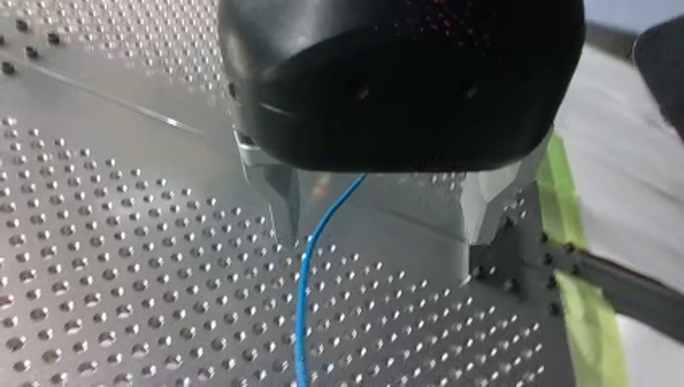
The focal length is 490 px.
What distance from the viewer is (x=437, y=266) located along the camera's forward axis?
16.32 inches

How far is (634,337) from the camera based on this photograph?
1.393 feet

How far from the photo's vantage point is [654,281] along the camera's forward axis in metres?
0.508

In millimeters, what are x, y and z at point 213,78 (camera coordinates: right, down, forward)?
(-134, -131, 491)

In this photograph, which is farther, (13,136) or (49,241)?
(13,136)

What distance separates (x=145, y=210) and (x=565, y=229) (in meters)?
0.405

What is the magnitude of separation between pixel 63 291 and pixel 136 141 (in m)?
0.142

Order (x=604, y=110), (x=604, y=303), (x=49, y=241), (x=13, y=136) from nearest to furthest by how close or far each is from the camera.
(x=49, y=241) < (x=13, y=136) < (x=604, y=303) < (x=604, y=110)

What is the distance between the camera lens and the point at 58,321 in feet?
0.927

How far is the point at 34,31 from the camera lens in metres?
0.446

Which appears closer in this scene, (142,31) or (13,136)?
(13,136)

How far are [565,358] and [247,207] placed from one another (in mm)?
280

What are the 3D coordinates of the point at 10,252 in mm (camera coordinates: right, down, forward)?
(-206, 27, 300)

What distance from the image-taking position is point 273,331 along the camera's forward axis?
32.2cm

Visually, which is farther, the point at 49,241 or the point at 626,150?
the point at 626,150

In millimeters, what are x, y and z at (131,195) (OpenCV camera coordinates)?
(-158, -9, 359)

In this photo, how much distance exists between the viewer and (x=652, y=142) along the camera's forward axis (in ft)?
2.558

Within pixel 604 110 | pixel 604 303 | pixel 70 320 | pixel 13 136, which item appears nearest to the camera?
pixel 70 320

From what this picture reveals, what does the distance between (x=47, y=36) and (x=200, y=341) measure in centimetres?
33.5

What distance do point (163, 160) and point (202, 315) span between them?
144mm

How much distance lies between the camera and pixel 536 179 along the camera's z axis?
0.560 meters

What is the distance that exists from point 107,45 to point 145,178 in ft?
0.587

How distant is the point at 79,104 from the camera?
0.404 meters
